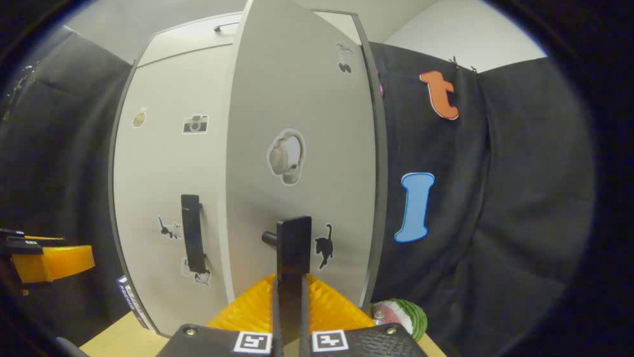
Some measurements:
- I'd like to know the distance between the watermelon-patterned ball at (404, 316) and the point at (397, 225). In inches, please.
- 14.9 inches
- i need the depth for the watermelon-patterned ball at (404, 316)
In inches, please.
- 18.6 inches
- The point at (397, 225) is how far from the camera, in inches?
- 27.9 inches
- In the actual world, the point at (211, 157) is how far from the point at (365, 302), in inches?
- 15.7 inches
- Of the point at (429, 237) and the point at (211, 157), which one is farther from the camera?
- The point at (429, 237)
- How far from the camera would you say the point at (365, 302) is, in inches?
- 12.0 inches
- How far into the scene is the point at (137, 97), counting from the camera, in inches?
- 10.7 inches
